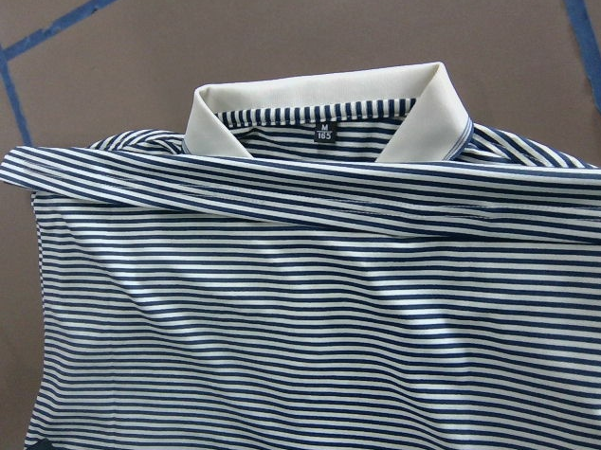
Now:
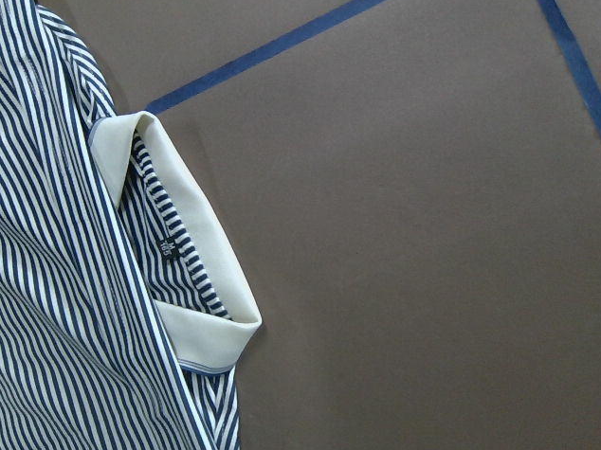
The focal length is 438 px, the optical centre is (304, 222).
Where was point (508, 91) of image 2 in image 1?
out of view
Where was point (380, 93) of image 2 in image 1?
out of view
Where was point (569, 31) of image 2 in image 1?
out of view
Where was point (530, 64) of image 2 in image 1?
out of view
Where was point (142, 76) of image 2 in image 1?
out of view
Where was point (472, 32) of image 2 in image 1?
out of view
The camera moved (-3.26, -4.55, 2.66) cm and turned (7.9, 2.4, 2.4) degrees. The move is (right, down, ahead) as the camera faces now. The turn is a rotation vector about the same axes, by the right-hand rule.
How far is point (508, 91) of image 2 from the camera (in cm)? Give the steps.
In image 1: out of view, so can't triangulate
Depth ≈ 25.4 cm
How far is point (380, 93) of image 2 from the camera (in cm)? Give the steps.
In image 1: out of view, so can't triangulate
Depth ≈ 27.0 cm
